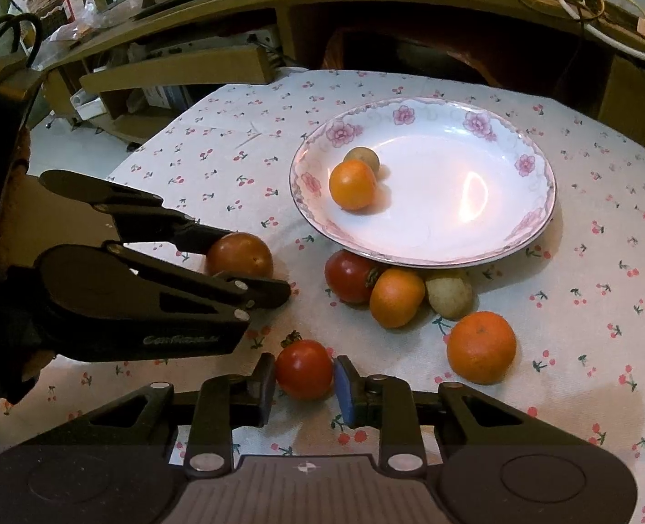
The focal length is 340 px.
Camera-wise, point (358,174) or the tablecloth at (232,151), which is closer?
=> point (358,174)
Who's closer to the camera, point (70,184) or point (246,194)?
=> point (70,184)
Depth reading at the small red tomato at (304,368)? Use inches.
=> 5.2
